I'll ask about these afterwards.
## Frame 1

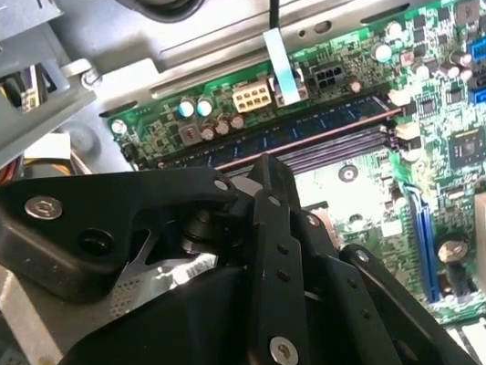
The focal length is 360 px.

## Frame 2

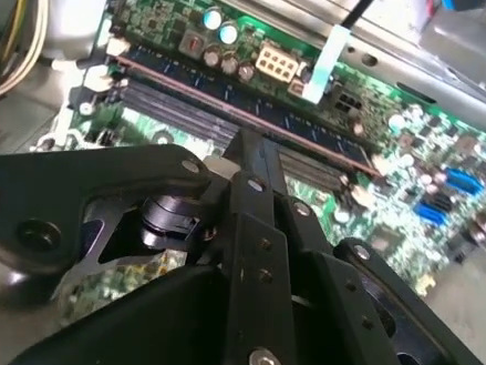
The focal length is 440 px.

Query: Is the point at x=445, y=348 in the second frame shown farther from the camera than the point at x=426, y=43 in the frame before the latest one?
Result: no
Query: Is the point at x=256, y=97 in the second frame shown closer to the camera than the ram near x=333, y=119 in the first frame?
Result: no
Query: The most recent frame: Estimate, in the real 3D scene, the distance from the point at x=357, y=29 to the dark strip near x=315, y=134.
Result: 60 millimetres
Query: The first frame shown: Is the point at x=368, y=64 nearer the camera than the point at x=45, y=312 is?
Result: no
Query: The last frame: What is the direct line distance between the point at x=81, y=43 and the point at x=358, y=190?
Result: 164 millimetres
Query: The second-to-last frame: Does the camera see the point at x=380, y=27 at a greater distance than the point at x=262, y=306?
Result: yes
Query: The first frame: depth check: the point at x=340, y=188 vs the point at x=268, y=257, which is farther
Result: the point at x=340, y=188
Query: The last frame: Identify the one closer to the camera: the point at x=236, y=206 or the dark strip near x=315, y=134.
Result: the point at x=236, y=206
